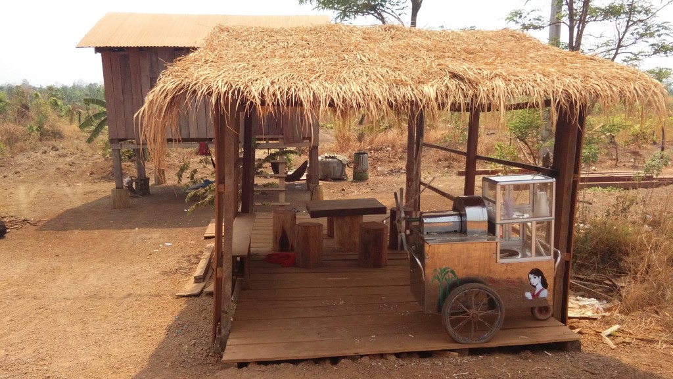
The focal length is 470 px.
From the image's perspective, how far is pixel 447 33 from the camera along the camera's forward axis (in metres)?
5.91

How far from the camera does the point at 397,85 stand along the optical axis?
4066mm

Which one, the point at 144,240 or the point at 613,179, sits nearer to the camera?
the point at 144,240

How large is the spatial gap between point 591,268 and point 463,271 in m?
3.37

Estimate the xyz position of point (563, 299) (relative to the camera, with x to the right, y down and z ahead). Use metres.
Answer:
(2.20, 1.07, 4.55)

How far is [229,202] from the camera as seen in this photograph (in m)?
4.10

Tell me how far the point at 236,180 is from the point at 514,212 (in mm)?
2724

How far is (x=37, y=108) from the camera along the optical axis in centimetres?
2180

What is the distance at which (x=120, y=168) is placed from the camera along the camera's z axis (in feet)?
35.2

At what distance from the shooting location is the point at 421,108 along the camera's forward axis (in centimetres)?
411

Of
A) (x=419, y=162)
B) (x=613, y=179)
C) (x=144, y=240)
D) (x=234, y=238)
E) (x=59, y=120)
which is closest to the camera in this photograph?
(x=234, y=238)

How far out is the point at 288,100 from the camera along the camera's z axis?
4172 millimetres

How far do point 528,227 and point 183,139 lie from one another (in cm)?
822

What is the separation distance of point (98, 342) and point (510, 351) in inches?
161

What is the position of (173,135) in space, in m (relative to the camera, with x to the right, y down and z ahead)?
(-1.33, -0.44, 3.82)

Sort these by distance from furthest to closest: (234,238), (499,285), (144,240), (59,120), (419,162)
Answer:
(59,120) > (144,240) > (419,162) > (234,238) > (499,285)

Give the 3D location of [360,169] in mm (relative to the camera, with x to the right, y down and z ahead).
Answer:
(711, -594, 13914)

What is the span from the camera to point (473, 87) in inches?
160

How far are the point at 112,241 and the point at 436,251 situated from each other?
663 cm

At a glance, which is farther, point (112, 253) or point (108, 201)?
point (108, 201)

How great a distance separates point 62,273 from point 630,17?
13.2 meters

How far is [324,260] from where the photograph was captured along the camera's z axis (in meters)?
6.12

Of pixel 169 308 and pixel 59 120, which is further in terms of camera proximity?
pixel 59 120
